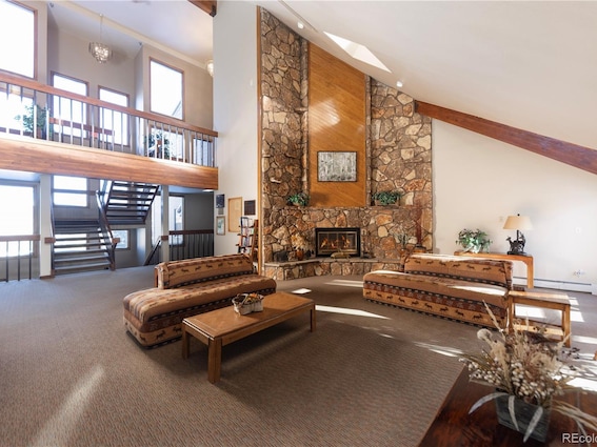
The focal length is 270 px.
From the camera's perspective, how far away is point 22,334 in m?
3.03

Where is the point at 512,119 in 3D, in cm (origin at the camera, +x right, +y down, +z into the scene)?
(350, -171, 452)

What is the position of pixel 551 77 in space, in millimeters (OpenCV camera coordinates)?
(2569, -1491, 2816)

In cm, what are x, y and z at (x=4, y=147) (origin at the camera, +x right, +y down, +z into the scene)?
(-478, -123, 433)

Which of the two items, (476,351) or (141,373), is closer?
(141,373)

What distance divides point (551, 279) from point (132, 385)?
6.88m

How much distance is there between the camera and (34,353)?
2.62 metres

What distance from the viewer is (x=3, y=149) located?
433cm

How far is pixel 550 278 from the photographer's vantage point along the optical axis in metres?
5.27

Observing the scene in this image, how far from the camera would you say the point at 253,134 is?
20.6 ft

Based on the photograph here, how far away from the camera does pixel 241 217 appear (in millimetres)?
6518

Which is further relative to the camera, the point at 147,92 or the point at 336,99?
the point at 147,92

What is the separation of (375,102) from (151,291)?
258 inches

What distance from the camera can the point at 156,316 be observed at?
280 cm

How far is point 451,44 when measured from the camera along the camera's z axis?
3.25m

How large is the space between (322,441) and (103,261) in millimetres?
7720

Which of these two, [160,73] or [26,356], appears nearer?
[26,356]

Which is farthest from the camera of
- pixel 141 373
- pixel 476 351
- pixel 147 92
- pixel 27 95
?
pixel 147 92

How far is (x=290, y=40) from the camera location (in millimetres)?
6820

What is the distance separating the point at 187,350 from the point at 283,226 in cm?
400

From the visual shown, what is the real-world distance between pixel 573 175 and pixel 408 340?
4796 millimetres

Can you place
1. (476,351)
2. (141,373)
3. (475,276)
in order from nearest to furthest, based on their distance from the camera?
(141,373) → (476,351) → (475,276)

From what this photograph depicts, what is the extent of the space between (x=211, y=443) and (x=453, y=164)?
6585 millimetres
